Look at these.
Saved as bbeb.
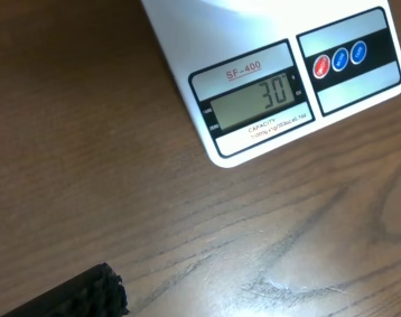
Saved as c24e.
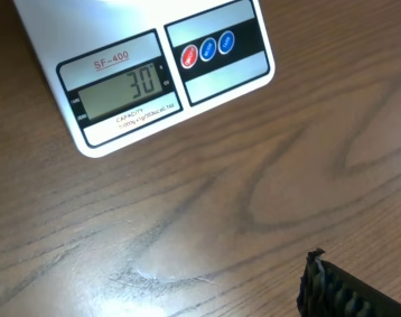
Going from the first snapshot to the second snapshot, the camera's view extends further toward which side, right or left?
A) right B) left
A
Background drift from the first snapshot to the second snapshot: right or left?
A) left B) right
A
